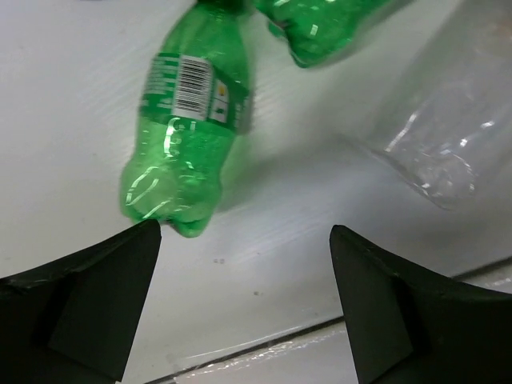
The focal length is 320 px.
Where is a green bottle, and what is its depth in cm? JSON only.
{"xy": [193, 108], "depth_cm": 16.5}
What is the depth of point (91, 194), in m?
0.247
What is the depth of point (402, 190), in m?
0.219
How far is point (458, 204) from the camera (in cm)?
21.7
